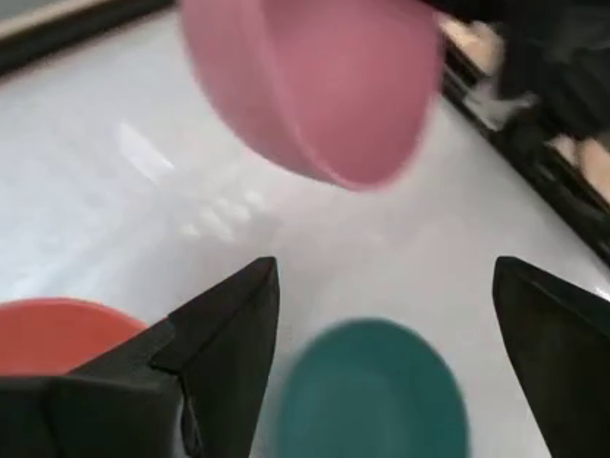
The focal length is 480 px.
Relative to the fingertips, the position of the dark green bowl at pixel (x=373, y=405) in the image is lower.
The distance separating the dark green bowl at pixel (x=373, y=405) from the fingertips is 0.309 m.
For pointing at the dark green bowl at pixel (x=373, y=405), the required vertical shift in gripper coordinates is down.
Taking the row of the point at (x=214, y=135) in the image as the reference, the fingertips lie below it.
